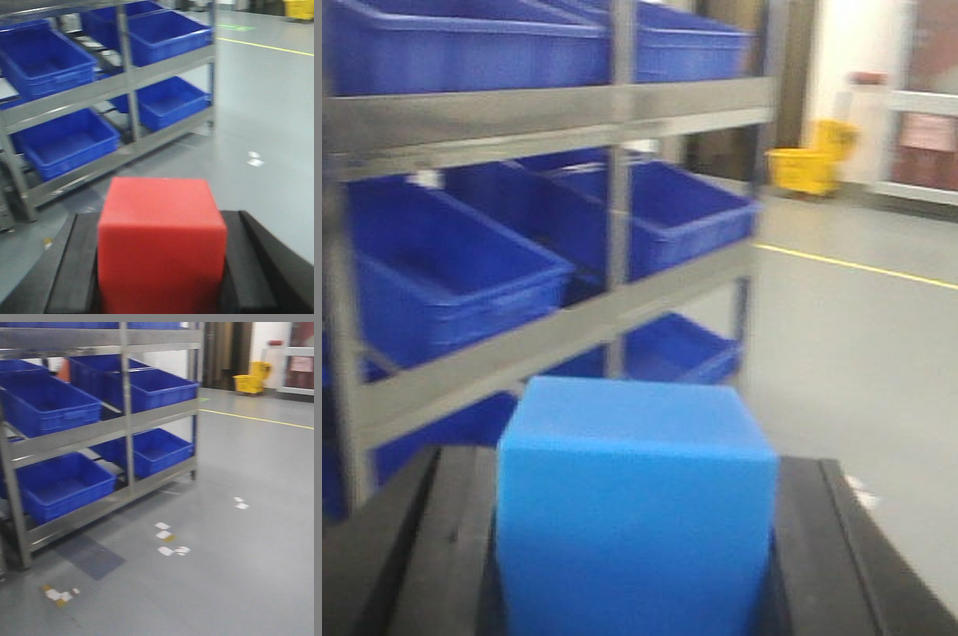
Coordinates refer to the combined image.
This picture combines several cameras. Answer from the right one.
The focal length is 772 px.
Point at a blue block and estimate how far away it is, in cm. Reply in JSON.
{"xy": [637, 572], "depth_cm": 9.3}
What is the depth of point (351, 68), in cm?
103.7
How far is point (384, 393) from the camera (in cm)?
118.3
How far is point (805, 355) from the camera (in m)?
3.112
